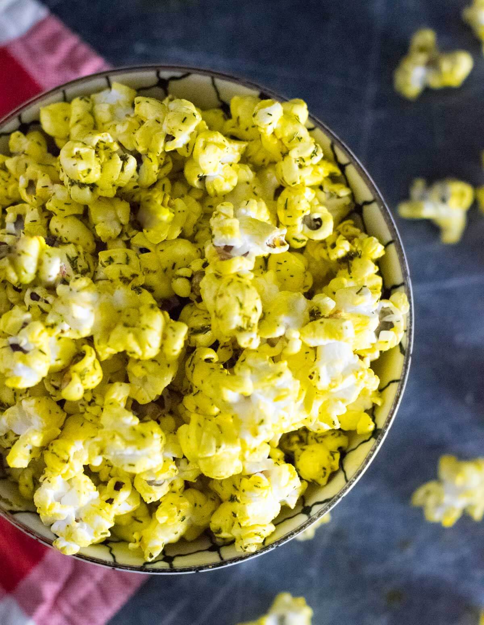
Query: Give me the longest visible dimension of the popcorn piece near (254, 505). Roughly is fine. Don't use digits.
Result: three centimetres
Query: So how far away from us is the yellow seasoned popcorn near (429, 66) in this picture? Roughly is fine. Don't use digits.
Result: thirty-six centimetres
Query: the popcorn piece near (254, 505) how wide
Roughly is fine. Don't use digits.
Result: two centimetres
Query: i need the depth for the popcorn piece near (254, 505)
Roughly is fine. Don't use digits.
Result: twenty-six centimetres
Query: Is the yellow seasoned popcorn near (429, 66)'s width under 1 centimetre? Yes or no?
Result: no
